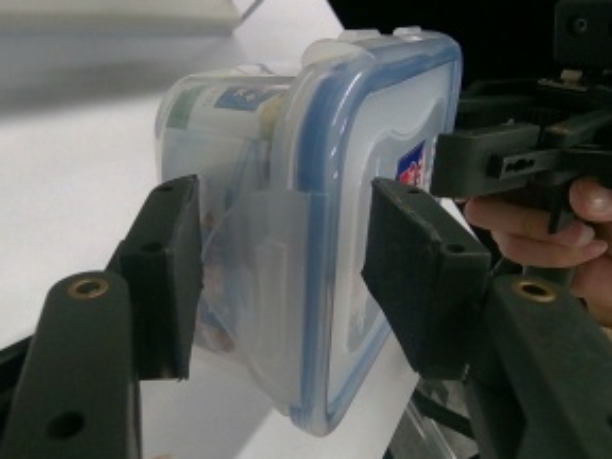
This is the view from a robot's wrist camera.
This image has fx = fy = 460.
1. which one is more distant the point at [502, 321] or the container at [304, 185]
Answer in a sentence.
Between the point at [502, 321] and the container at [304, 185], the object deeper in the scene is the container at [304, 185].
